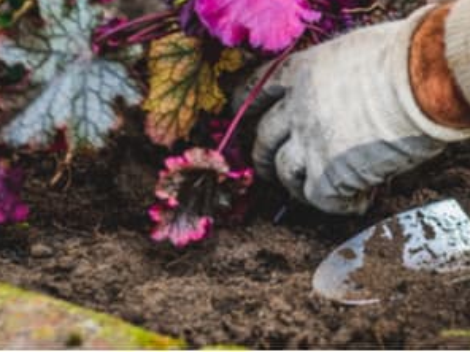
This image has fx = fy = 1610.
how far away is the surface at (427,127) from the camera in this shot about 937 millimetres
how far away is the gardening glove at pixel (346,118) from the camera in this shot about 960 millimetres
how far away is the surface at (370,121) from the camera in this shot about 953 millimetres
how far away is the metal trowel blade at pixel (400,254) from the camera in this shot about 972 millimetres
how far away is the glove cuff at pixel (408,91) from the camera in this shot about 941 millimetres
how far away is the garden trowel at pixel (459,237) from the camera in this shot about 981 millimetres
Estimate, in the real 3D scene, the distance from the gardening glove at pixel (346,118) to the glove cuff at pixel (408,91). about 44 millimetres
